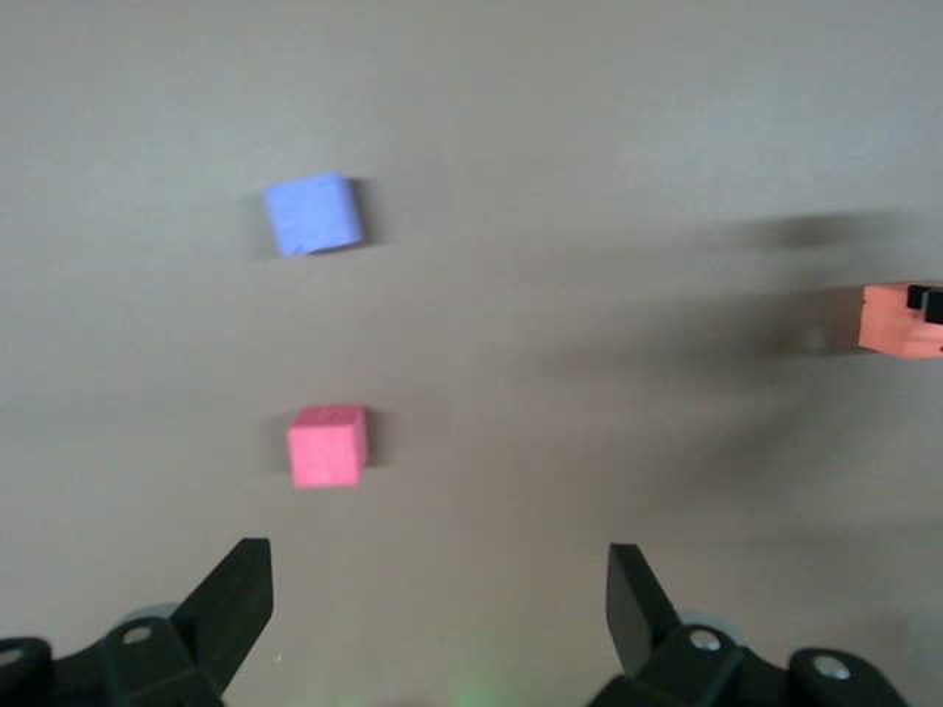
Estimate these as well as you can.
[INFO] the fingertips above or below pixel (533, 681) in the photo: above
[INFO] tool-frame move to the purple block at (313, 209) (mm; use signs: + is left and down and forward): 126, -159, 325
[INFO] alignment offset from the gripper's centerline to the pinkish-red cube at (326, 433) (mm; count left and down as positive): 128, 37
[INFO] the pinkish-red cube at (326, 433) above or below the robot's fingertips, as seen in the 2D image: above
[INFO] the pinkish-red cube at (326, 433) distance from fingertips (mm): 382
